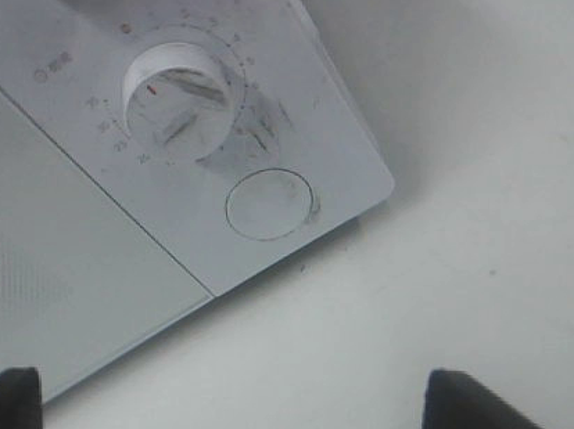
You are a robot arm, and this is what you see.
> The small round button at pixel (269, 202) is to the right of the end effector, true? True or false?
true
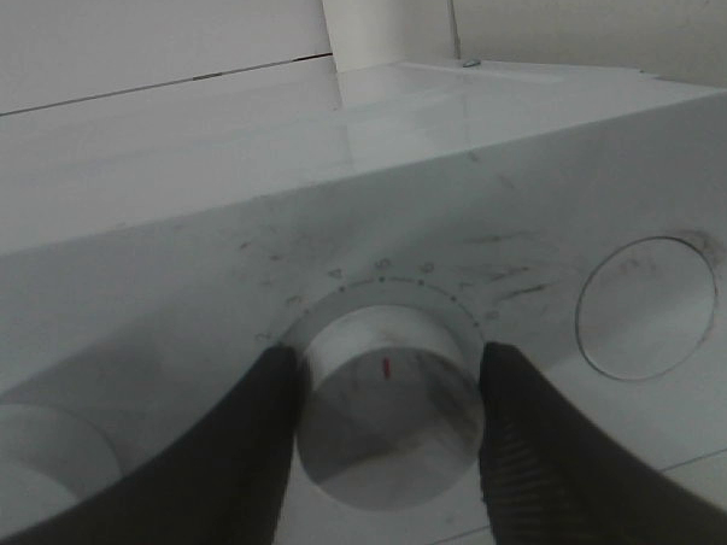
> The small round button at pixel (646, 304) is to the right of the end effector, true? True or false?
true
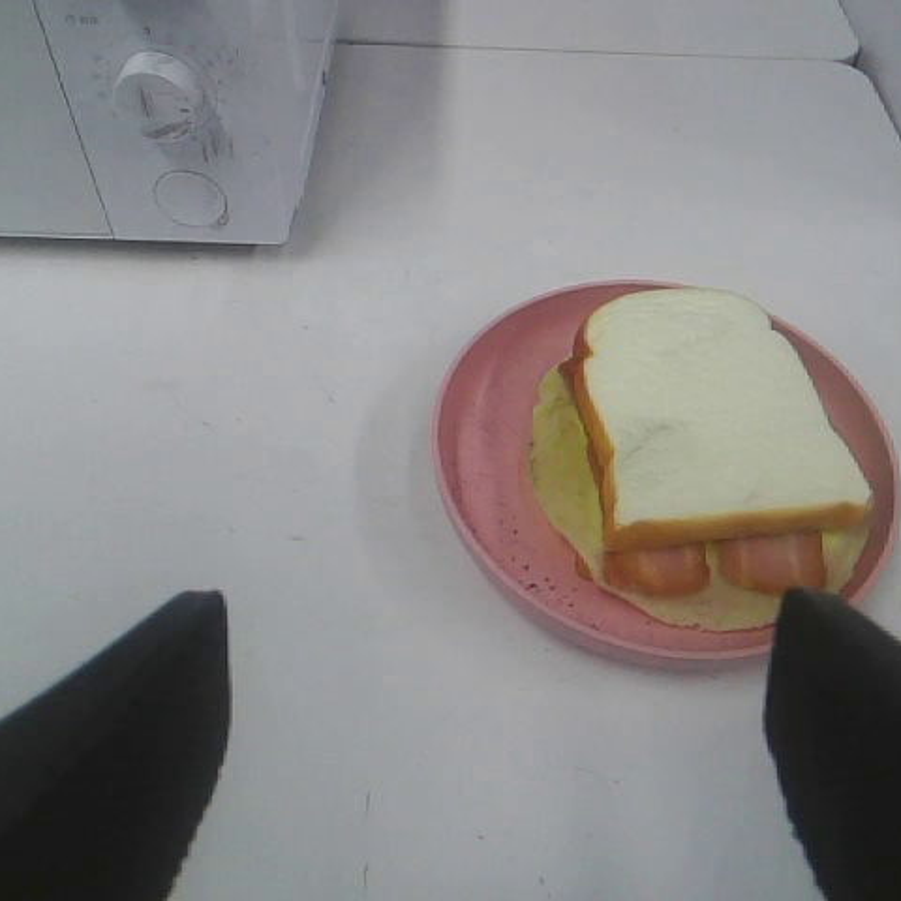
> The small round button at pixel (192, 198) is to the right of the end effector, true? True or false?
false
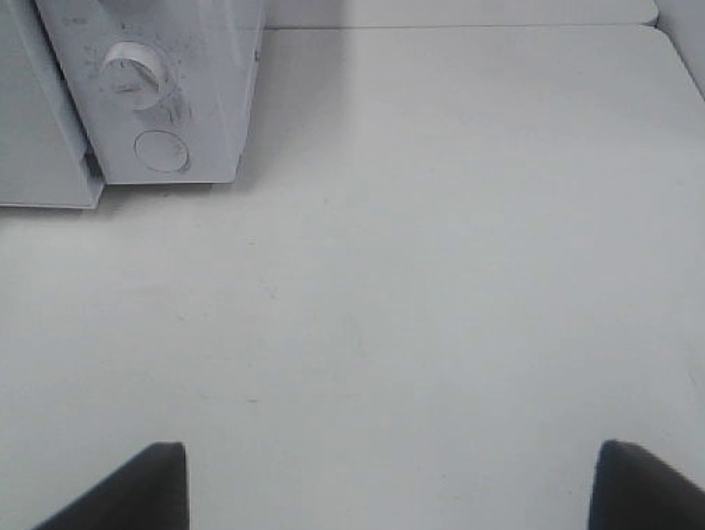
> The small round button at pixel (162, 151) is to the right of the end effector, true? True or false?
false
